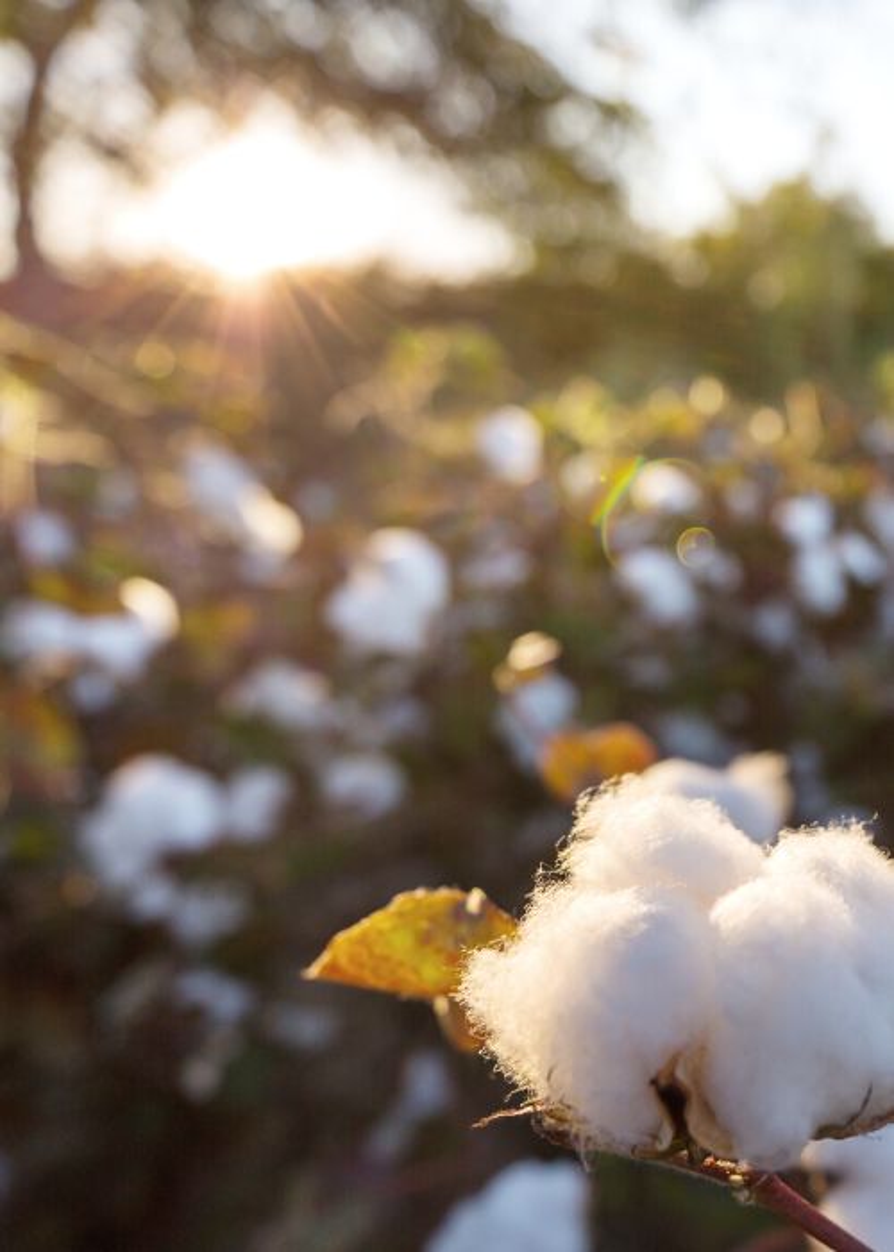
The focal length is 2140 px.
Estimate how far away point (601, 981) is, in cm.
33.8
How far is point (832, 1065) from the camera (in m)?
0.334
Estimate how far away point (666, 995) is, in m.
0.336
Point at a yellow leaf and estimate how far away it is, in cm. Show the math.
Pixel: (413, 943)
Opposite edges: (306, 977), (508, 914)
Size in the image = sqrt((508 - 306)**2 + (977 - 914)**2) = 212 px
Actual size ~ 4.0 cm
Depth = focal length * actual size / size in the image = 2140 * 4.0 / 212 = 40.4 cm
